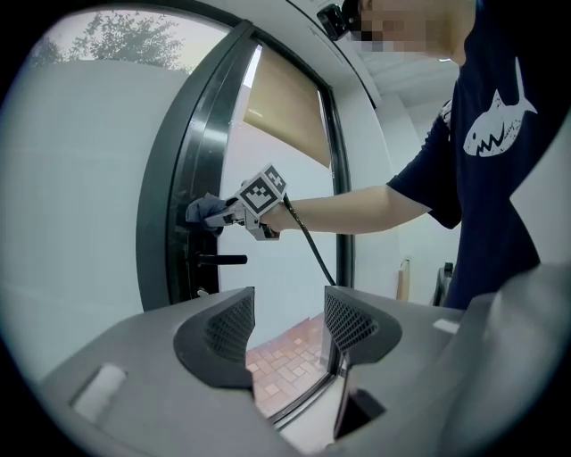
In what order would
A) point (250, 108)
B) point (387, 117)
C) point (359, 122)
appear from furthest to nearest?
1. point (387, 117)
2. point (359, 122)
3. point (250, 108)

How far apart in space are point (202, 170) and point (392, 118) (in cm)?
168.4

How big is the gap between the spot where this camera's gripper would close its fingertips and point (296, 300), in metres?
0.51

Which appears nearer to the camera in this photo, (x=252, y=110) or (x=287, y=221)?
(x=287, y=221)

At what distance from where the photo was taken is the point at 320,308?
2.134 feet

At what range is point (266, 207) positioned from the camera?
0.25 metres

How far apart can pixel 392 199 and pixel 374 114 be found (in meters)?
0.97

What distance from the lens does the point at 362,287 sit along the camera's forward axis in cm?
77.1

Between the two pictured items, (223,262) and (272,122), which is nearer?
(223,262)

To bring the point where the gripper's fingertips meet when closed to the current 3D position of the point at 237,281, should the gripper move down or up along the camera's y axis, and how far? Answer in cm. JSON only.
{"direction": "down", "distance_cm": 11.8}

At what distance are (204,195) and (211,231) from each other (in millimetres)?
102

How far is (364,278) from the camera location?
770 millimetres

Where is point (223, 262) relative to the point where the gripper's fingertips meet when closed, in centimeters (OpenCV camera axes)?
(-14.9, 3.0, 16.8)

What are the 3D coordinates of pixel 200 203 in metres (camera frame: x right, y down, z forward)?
(-0.194, -0.049, 0.270)

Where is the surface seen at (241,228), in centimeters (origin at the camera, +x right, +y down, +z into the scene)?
(-14.2, 0.8, 40.8)

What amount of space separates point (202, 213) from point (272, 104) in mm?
595

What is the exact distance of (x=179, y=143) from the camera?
239 mm

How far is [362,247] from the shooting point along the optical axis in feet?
2.60

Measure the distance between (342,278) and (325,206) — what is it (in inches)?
28.58

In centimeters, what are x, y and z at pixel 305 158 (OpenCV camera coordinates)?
(9.7, -34.6, 64.8)

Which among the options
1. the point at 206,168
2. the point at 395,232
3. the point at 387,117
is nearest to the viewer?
the point at 206,168

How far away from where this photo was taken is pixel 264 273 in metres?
0.45

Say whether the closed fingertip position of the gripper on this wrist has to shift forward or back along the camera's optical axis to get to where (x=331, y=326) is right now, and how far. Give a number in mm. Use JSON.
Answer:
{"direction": "back", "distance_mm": 29}

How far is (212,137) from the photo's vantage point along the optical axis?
339mm

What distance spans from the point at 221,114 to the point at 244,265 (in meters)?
0.51

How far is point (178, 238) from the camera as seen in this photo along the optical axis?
250 mm

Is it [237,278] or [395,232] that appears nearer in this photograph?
[237,278]
